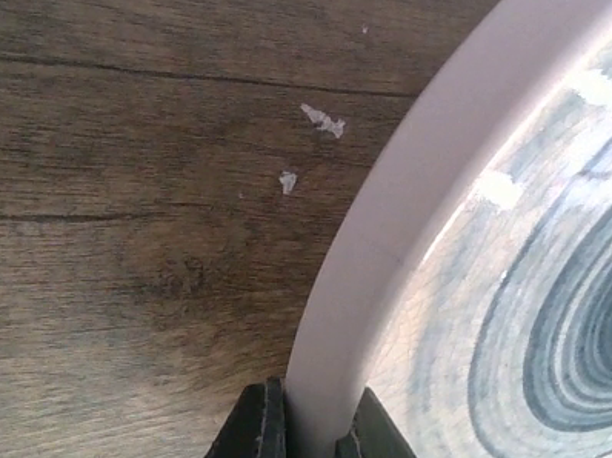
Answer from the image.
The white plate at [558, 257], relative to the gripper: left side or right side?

right

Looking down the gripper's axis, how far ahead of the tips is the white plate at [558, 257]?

1.9 centimetres

